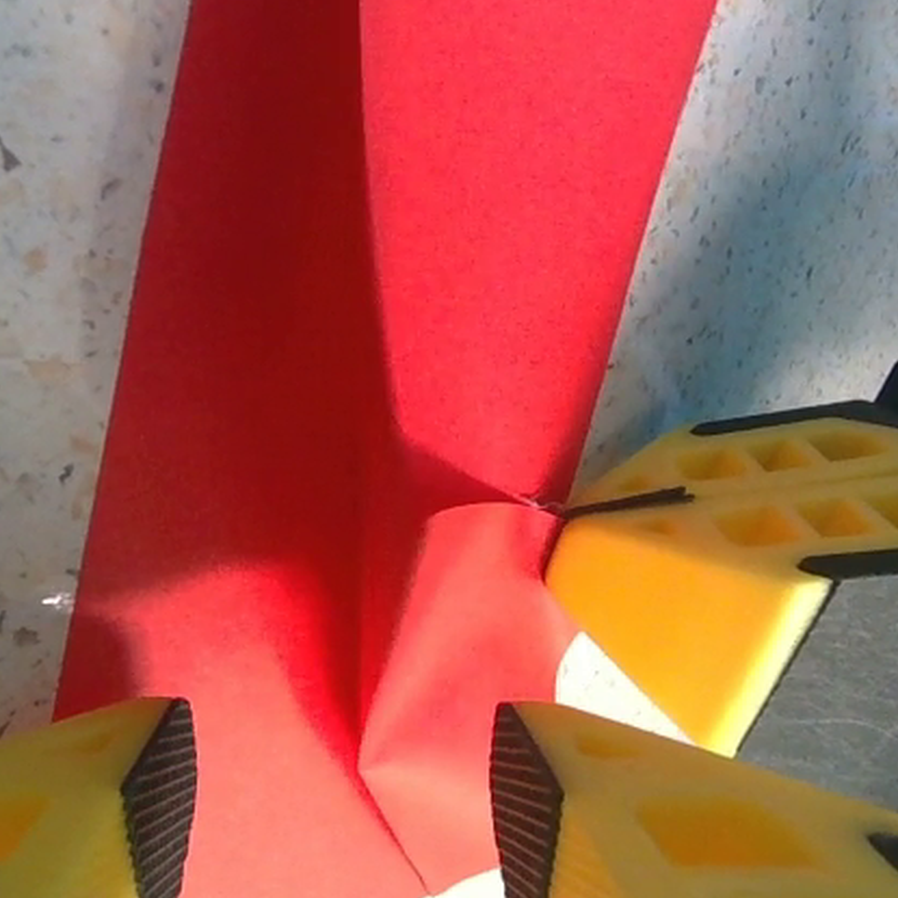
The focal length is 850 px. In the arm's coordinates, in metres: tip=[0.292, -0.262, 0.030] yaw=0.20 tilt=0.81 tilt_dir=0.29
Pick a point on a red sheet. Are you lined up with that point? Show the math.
Red sheet: pixel (425, 107)
Spot straight below the gripper: (234, 664)
Gap right in the image ≈ 0.031 m
Gap up in the image ≈ 0.064 m
Image right, in the arm's axes = (cos(yaw), sin(yaw)) = (cos(0.20), sin(0.20)) = (0.980, 0.199)
Image up, in the arm's axes = (-sin(yaw), cos(yaw)) = (-0.199, 0.980)
Move = gap right × image right + gap up × image up = 0.031 × (0.980, 0.199) + 0.064 × (-0.199, 0.980) = (0.018, 0.069) m
Goal = tip + move = (0.292, -0.262) + (0.018, 0.069) = (0.310, -0.193) m
Length of the move = √(0.018² + 0.069²) = 0.071 m
Lined up (within 0.02 m)? 0.071 ≥ 0.02, so no
